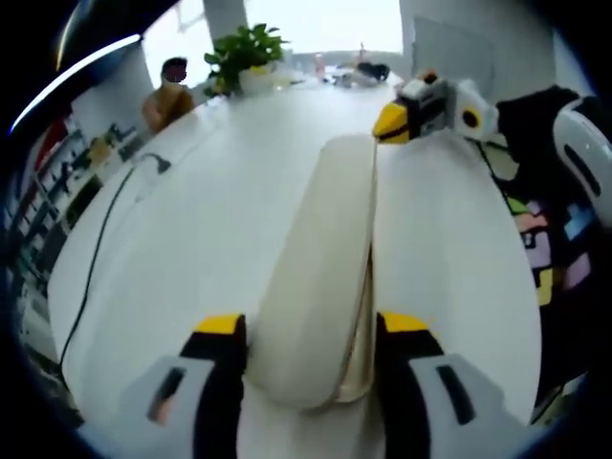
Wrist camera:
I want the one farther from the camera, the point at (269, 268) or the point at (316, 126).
The point at (316, 126).

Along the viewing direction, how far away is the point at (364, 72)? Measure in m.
0.627 m.

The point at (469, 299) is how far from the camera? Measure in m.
0.108 m.

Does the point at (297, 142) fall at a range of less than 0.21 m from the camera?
No.

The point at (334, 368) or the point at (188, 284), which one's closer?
The point at (334, 368).

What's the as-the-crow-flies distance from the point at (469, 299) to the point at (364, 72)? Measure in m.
0.875 m.

